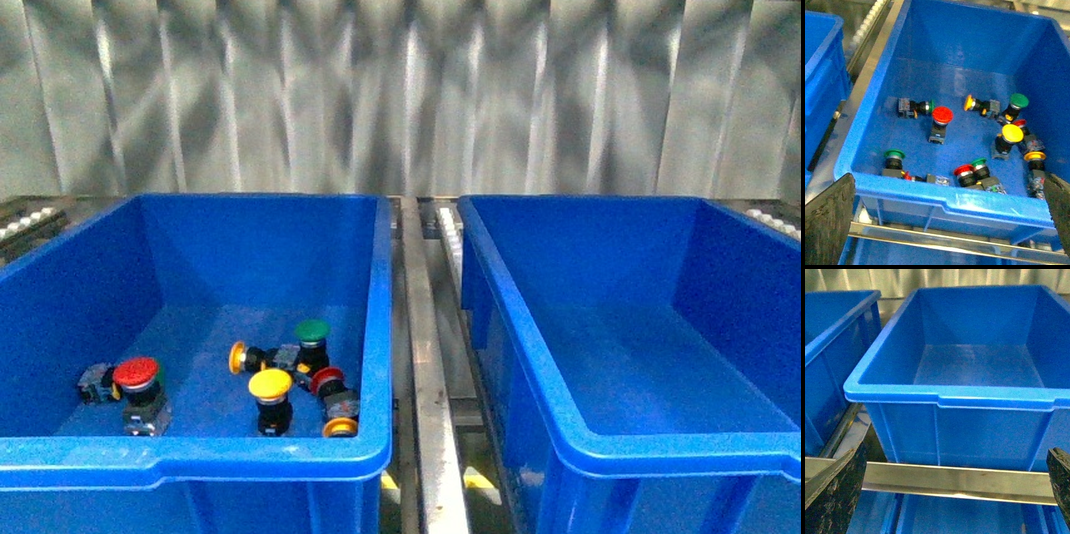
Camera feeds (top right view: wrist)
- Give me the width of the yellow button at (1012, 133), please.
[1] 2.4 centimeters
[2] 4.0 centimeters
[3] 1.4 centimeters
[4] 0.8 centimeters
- [2] 4.0 centimeters
